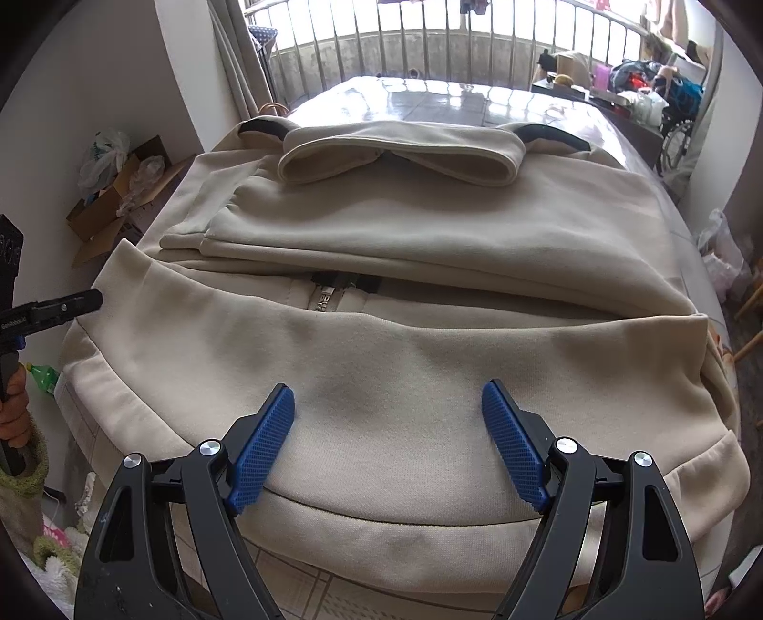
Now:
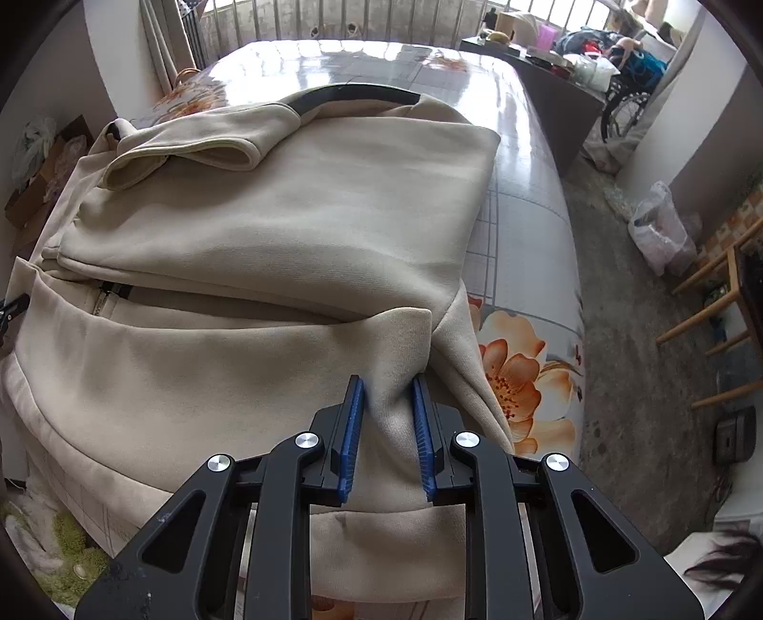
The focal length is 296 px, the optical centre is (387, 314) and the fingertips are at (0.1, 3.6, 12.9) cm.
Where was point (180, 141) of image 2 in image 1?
[404, 140]
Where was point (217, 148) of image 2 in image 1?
[467, 156]
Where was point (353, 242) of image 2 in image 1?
[639, 259]
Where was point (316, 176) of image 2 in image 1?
[568, 203]
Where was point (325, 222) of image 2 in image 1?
[608, 243]
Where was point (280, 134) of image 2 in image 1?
[520, 158]
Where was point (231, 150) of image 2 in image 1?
[485, 162]
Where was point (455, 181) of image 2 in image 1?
[652, 219]
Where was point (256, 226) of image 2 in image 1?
[569, 234]
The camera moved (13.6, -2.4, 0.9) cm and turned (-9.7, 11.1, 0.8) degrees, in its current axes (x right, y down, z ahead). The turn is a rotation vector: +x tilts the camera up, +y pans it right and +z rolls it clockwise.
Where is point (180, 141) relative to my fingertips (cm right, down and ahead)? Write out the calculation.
Same point in image 1: (404, 140)
Lens distortion: too large to triangulate
Depth ~ 15.4 cm
Right of the camera ~ -15.9 cm
Down from the camera ~ -13.3 cm
From the fingertips = (right, down, depth) - fingertips = (-15.9, -13.3, 15.4) - (0.1, 3.6, 12.9) = (-16.0, -16.9, 2.5) cm
Between the fingers? no
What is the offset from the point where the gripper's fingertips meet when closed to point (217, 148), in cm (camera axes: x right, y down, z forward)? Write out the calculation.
Same point in image 1: (467, 156)
Lens distortion: too large to triangulate
Depth ~ 16.4 cm
Right of the camera ~ -12.4 cm
Down from the camera ~ -12.1 cm
From the fingertips = (right, down, depth) - fingertips = (-12.4, -12.1, 16.4) - (0.1, 3.6, 12.9) = (-12.5, -15.7, 3.5) cm
Between the fingers? no
